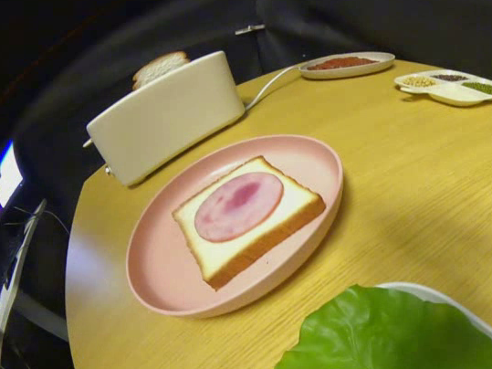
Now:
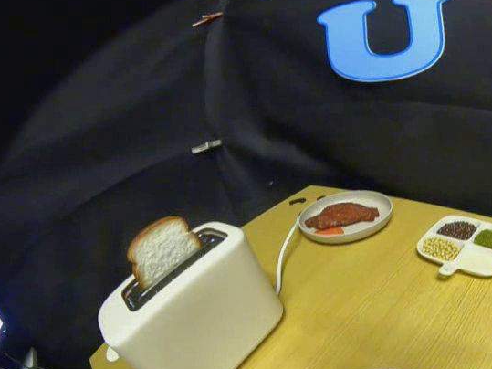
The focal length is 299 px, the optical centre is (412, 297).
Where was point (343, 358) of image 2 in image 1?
hidden
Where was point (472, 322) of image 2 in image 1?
[407, 136]
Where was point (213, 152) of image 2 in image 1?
[255, 34]
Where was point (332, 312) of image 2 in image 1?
[281, 125]
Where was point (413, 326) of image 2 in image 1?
[344, 133]
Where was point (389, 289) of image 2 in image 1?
[345, 110]
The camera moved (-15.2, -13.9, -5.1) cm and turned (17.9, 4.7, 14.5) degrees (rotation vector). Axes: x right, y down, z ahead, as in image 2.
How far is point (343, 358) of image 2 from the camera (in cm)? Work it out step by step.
In image 1: hidden, so can't triangulate
Estimated depth ≈ 36.7 cm
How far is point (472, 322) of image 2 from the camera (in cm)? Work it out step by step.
In image 1: (407, 136)
Lens distortion: too large to triangulate
Estimated depth ≈ 39.3 cm
